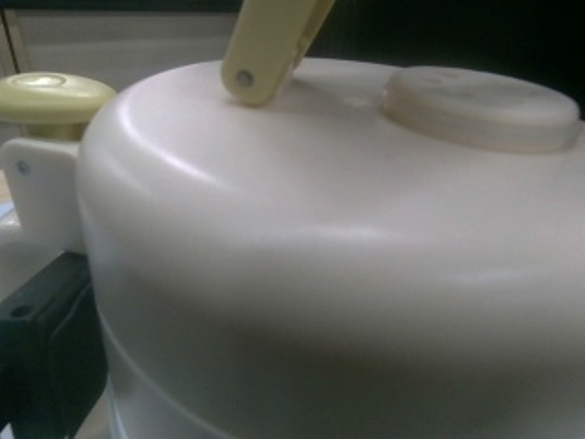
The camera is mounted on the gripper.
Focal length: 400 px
What is the distance between point column 393, row 266 and point column 200, row 44, measured point to point?
Options: 0.97 meters | 1.52 meters
1.52 meters

Estimate the distance from the camera to the cooker at pixel column 362, row 255.
Options: 0.04 meters | 0.02 meters
0.04 meters

Between point column 172, row 30 and the cooker at pixel column 362, row 255, how far is it?
Options: 4.00 meters | 6.61 meters | 2.42 meters | 1.46 meters
1.46 meters

